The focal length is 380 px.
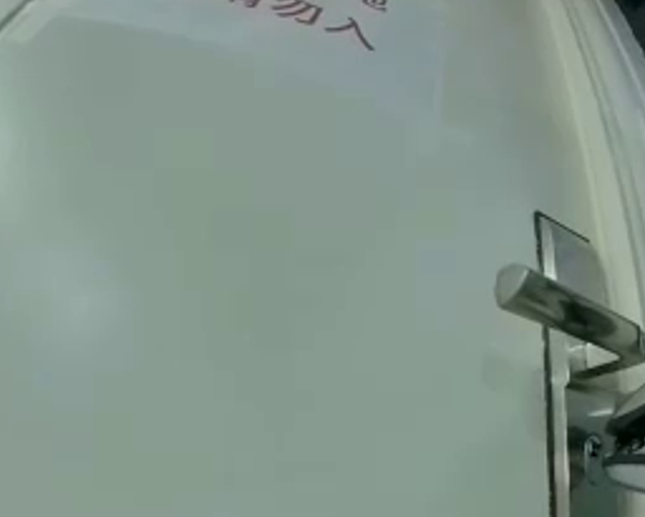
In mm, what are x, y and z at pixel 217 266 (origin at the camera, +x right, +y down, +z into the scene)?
(-51, 2, 202)

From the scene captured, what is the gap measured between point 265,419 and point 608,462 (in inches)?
7.87

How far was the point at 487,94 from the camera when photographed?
0.36 metres

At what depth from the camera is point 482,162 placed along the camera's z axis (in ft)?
0.99

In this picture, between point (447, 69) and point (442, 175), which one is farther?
point (447, 69)

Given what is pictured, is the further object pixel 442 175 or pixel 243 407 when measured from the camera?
pixel 442 175

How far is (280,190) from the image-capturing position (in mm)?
233

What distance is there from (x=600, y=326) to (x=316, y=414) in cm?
15.8

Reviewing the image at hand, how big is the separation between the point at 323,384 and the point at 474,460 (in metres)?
0.10

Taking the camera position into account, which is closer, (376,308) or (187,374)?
(187,374)

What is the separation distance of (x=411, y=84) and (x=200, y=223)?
210 mm

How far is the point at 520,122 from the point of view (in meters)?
0.35

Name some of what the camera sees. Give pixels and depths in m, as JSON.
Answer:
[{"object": "white door", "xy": [154, 344], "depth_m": 0.176}]

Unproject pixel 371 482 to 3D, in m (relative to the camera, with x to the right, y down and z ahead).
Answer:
(0.018, 0.105, 0.161)

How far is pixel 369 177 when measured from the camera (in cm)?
25.6

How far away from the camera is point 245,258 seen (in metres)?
0.21

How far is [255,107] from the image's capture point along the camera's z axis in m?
0.26

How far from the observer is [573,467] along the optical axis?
0.18m
